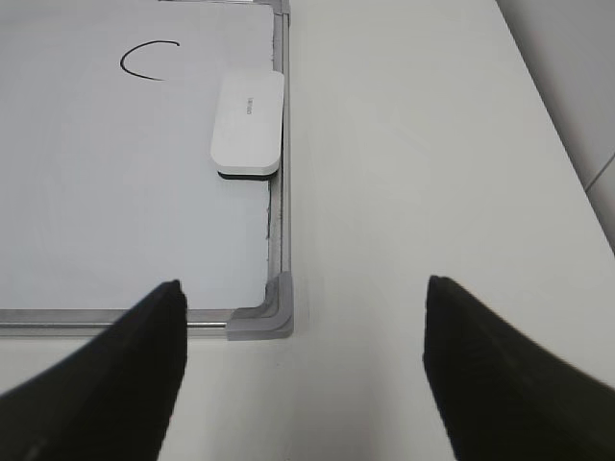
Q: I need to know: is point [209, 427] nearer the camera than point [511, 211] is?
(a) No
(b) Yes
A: b
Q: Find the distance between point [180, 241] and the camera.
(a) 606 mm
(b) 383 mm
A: b
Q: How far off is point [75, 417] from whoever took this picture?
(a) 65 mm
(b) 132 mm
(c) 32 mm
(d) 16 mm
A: a
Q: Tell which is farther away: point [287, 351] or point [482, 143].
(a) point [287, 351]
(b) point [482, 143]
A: b
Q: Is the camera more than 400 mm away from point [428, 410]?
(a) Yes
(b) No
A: b
